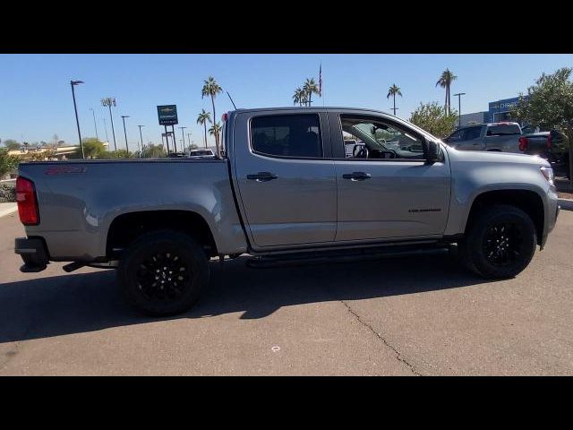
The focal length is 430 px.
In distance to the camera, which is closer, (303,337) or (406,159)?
(303,337)

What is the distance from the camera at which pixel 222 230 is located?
4273 millimetres

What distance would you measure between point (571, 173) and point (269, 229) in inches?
416

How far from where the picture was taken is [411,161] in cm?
469

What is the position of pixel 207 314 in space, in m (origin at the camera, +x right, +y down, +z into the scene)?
(-0.79, 1.00, 4.30)

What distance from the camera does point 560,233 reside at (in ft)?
23.2

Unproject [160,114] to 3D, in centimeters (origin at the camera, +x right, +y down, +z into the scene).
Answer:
(-1314, -1052, 4475)

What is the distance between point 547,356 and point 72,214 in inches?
163

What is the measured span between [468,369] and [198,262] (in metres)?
2.54

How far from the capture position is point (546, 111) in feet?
38.0

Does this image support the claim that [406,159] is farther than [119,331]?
Yes

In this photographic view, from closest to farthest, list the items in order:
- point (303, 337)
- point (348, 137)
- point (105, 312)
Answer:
point (303, 337)
point (105, 312)
point (348, 137)

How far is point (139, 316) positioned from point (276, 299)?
142 cm

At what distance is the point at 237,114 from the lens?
449 cm

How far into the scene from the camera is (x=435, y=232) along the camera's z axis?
4.81m

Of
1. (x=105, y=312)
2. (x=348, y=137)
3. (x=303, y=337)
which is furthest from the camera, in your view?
(x=348, y=137)

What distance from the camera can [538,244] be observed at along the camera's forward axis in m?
5.10

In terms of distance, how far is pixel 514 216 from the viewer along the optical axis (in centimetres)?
487

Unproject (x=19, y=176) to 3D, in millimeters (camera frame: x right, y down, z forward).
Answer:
(-2431, -354, 3896)

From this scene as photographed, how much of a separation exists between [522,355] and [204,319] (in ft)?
9.02

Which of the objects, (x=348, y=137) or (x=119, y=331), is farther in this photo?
(x=348, y=137)

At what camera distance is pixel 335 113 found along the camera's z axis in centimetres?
465

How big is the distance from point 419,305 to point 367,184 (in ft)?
4.39
